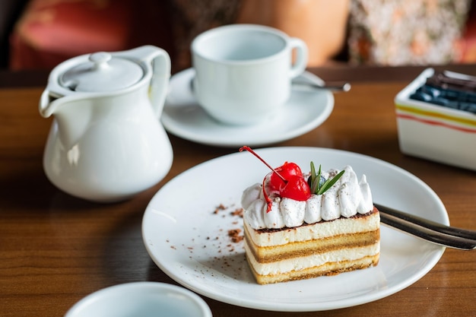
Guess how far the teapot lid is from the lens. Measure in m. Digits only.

0.700

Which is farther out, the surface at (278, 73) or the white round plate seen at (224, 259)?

surface at (278, 73)

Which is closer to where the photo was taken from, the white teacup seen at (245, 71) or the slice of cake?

slice of cake

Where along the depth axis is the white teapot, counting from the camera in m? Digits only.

0.697

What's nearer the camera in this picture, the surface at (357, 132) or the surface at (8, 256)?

surface at (8, 256)

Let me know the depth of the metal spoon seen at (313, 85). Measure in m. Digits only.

0.870

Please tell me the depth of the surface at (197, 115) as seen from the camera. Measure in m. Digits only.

0.838

